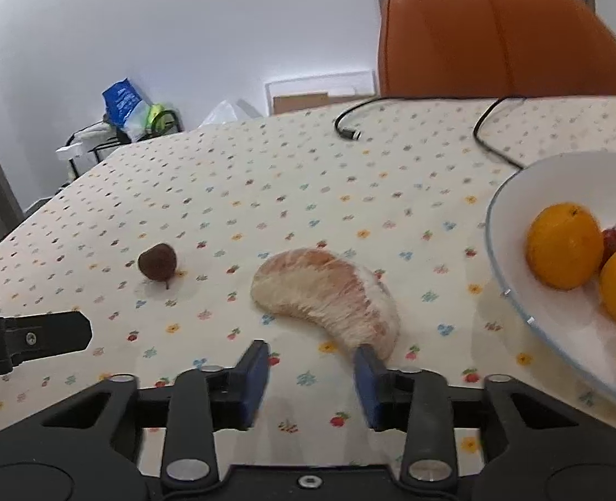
Q1. Depth check: which is nearer the camera, point 330,224 or the peeled pomelo wedge seen at 331,293?
A1. the peeled pomelo wedge seen at 331,293

Q2. Determine whether point 358,339 is positioned farther from the camera than point 131,5.
A2. no

Q3. Could you estimate how much farther point 10,120 is from the camera than point 295,37, in centimeters? Roughly is fine.
A3. 52 cm

Q4. Say the depth of the white bowl seen at 506,246. (in centimeters) Roughly is fine.
A4. 17 cm

Q5. How far apart are the white bowl seen at 506,246 and the peeled pomelo wedge seen at 331,293 in real space, point to point, in centimeters? Roughly is fine.
A5. 8 cm

Q6. 20 cm: is point 269,179 farther than that from the camera?
A6. yes

Q7. Is it more than 17 cm from the camera to point 211,157?
A7. yes

